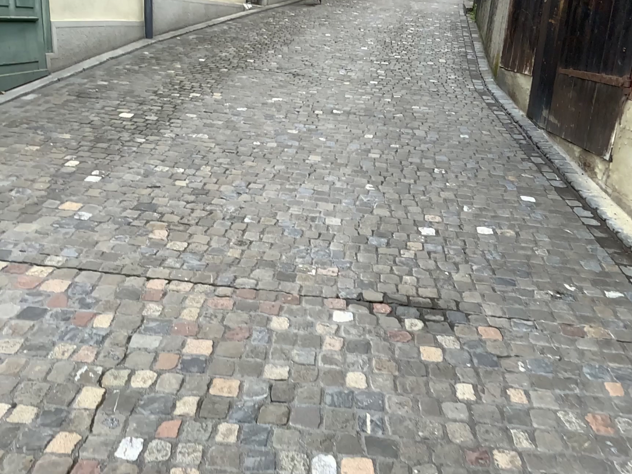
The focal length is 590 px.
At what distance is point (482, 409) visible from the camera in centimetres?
208

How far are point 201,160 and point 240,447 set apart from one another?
2588mm

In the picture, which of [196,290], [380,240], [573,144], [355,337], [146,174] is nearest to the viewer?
[355,337]

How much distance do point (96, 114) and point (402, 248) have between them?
123 inches

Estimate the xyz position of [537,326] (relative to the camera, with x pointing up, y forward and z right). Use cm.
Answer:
(-39, 258, 97)

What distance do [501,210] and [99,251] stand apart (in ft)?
7.97

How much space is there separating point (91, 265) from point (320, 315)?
1.10 m

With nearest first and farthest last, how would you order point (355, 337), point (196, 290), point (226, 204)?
1. point (355, 337)
2. point (196, 290)
3. point (226, 204)

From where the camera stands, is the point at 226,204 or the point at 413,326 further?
the point at 226,204

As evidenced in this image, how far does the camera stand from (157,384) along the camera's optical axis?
2051 millimetres

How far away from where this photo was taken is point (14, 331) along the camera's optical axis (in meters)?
2.26

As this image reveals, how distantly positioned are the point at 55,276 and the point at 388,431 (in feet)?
5.31

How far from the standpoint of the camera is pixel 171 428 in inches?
73.9

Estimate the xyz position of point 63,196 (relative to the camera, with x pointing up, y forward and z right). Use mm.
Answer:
(231, 3355, -1448)

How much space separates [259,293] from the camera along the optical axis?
2618mm

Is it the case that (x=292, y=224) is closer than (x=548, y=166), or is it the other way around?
(x=292, y=224)

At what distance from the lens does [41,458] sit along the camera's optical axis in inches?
67.7

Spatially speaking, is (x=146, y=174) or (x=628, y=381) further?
(x=146, y=174)

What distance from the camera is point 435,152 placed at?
4.64 meters

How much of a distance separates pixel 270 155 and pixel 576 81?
2444 millimetres

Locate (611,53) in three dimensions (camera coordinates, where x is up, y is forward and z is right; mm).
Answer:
(1272, 4067, 2051)

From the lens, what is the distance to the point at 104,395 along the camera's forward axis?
198cm

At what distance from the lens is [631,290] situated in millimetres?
2938
